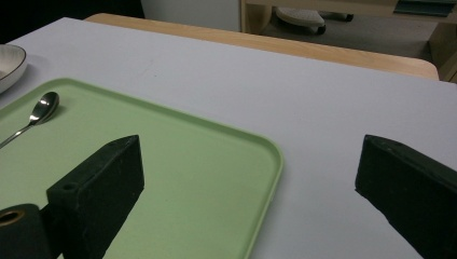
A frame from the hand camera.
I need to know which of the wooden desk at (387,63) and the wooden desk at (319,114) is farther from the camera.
The wooden desk at (387,63).
